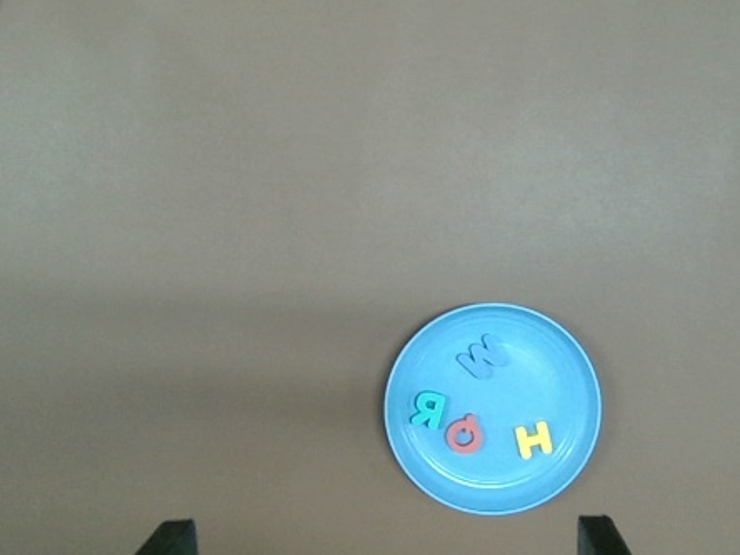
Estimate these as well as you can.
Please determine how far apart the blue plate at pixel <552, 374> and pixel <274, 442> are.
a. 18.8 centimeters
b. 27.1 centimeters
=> b
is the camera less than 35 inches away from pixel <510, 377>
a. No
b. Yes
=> b
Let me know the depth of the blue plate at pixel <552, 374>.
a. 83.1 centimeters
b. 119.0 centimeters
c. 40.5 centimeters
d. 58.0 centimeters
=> d
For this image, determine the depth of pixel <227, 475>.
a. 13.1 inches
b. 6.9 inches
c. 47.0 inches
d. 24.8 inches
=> d
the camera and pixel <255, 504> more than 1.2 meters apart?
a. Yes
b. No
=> b
